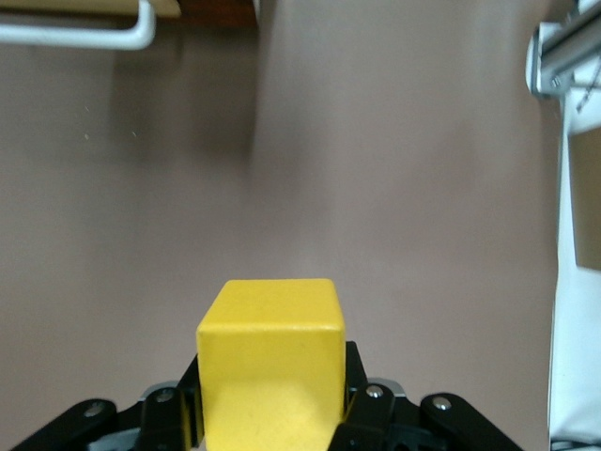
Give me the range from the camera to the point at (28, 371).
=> about 16.0 inches
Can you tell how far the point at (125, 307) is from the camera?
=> about 16.1 inches
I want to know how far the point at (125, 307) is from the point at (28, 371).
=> about 5.1 inches
